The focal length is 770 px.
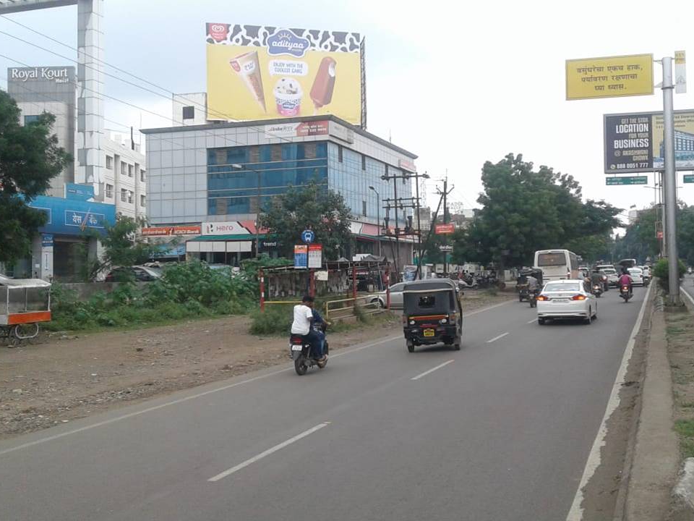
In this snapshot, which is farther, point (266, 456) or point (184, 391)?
point (184, 391)

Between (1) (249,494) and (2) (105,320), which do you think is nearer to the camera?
(1) (249,494)

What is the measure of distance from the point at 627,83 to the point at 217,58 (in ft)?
157

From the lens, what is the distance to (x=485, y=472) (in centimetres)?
710

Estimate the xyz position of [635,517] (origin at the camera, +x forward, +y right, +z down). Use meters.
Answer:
(5.28, 2.01, 1.79)

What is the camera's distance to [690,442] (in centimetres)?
738

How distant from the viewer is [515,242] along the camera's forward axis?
55.3 metres

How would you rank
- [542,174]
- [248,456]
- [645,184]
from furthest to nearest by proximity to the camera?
[542,174]
[645,184]
[248,456]

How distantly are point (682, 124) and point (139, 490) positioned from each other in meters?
29.0

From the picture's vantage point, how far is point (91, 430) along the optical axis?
401 inches

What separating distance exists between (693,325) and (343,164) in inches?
1982

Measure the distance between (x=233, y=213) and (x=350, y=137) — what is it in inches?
492

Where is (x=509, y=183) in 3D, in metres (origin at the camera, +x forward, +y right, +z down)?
(56.08, 11.94, -5.67)

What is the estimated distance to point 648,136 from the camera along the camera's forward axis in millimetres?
31030

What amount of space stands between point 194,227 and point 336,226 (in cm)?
1385

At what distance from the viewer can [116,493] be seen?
22.4 ft

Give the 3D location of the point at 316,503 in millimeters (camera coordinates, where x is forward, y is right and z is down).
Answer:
(6298, -251, 1992)

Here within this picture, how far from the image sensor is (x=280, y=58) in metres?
65.5

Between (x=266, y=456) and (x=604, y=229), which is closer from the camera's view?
(x=266, y=456)

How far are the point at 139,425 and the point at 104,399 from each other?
10.8 ft

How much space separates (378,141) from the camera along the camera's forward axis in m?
77.4

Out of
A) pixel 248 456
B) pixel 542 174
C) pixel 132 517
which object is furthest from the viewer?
pixel 542 174

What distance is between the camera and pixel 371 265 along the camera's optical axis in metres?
52.8
